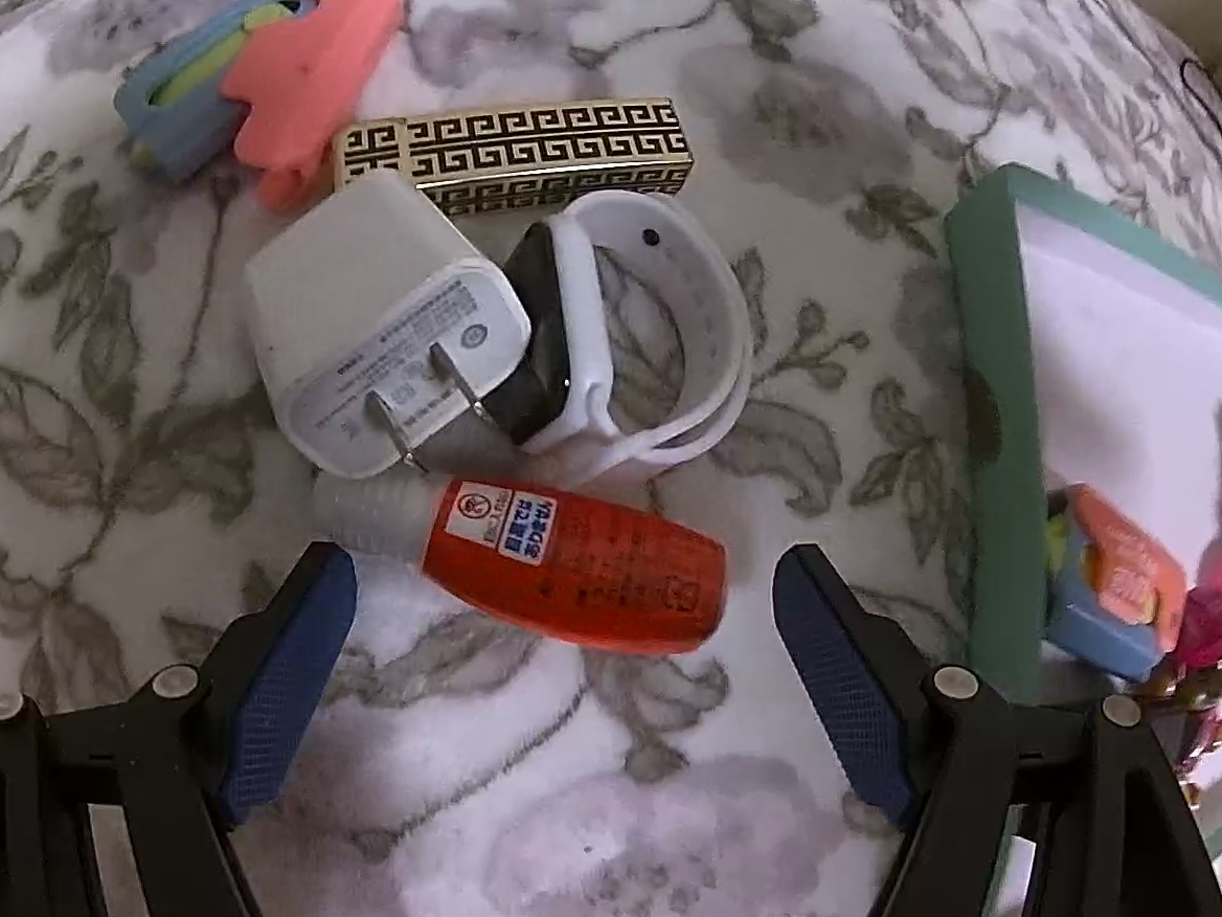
> Would the pink-and-blue foam toy be on the left or right hand side of a person facing the camera head-on?
right
> For someone looking through this camera's viewfinder, is the white plug adapter on their right or left?
left
> To avoid crossing, the arm entering from the image's left edge should take which object, the orange bottle at column 593, row 575 or the pink-and-blue foam toy?
the pink-and-blue foam toy
> To bring the orange bottle at column 593, row 575 into the middle of the view after focusing on the white plug adapter, should I tell the operator to pan left or right?
right
> Measuring sideways from the green-rimmed tray at column 981, row 334, which edge of the frame, right or left, could a ruler reach in the shortest distance?
right
